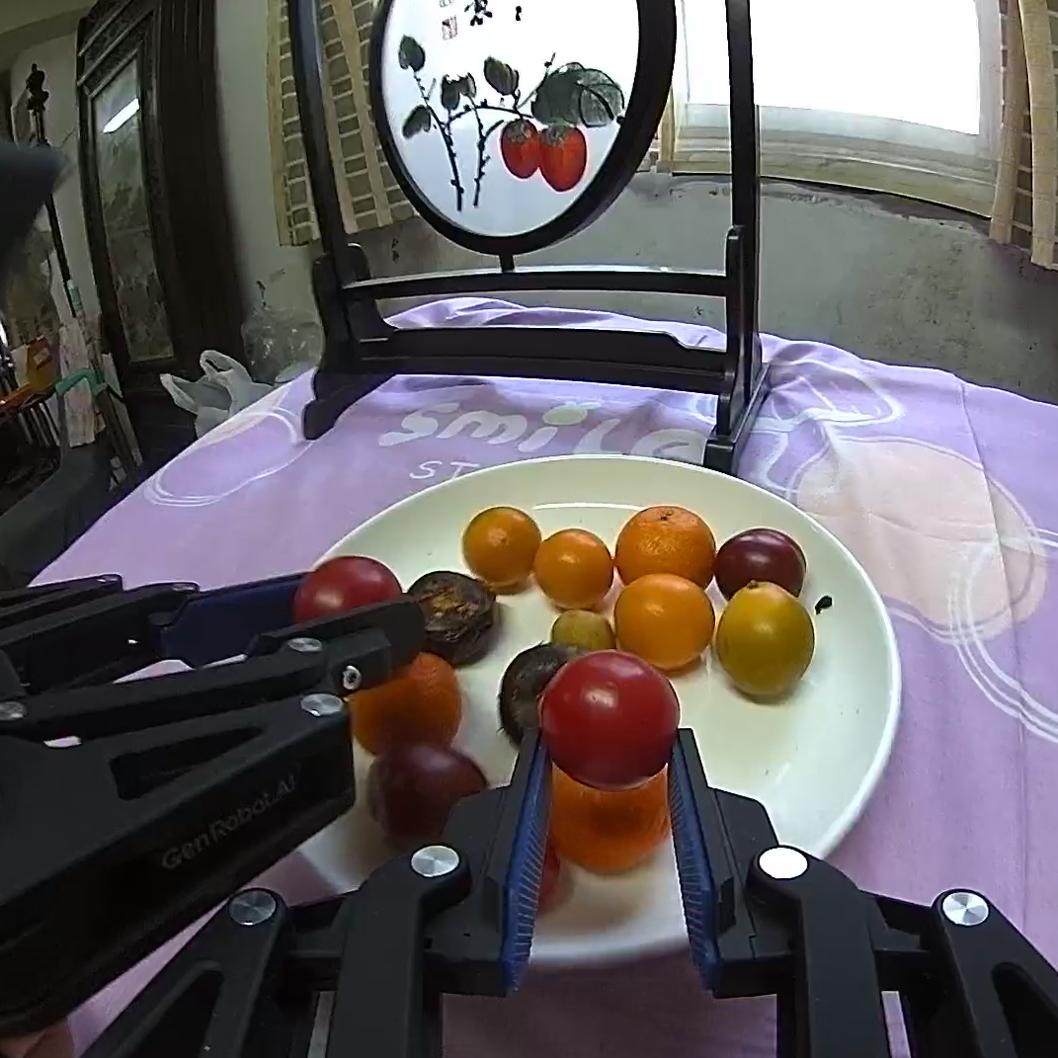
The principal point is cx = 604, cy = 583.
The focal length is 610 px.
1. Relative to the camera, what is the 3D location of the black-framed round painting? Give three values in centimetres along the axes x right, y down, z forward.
(-9.7, -34.9, 29.8)
